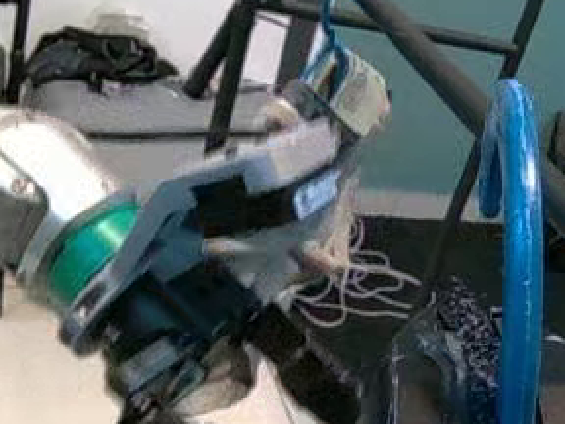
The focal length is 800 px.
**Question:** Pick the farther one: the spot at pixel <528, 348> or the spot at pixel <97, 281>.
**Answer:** spot at pixel <97, 281>

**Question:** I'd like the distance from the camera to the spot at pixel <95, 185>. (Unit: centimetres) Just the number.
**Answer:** 34.1

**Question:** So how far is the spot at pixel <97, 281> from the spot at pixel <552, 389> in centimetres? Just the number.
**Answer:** 25.8

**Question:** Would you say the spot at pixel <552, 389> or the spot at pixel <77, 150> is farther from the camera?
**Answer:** spot at pixel <77, 150>

